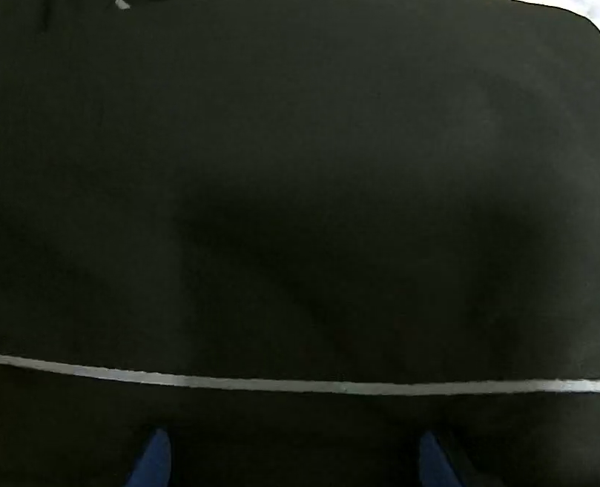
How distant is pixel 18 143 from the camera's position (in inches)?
4.95

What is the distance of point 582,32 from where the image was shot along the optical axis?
136 millimetres

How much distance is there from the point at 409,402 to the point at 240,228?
0.198 ft

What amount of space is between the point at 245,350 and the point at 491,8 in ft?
0.462

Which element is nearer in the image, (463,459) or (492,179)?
(463,459)

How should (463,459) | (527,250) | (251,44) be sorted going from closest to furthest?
1. (463,459)
2. (527,250)
3. (251,44)

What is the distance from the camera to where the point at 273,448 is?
10.4 cm

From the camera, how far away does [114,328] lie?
111 millimetres

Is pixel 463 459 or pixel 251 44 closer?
pixel 463 459

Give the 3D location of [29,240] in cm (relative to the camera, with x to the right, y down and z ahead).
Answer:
(-7.9, -0.3, 11.7)

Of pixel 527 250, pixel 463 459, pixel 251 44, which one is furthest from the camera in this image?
pixel 251 44

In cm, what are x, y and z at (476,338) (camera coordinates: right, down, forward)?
(4.4, 2.3, 10.6)

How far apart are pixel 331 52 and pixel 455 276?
75 mm

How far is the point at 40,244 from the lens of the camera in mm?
117

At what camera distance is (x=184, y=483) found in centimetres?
10.1

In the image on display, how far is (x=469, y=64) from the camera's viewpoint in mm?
128

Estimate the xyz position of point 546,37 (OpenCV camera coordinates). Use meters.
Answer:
(0.087, -0.077, 0.134)

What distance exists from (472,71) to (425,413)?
0.330 feet

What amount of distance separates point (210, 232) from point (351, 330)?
0.142 ft

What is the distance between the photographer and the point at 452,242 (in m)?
0.111

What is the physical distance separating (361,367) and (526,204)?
6.2 cm

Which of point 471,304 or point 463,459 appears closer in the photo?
point 463,459

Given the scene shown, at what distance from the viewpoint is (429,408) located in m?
0.103
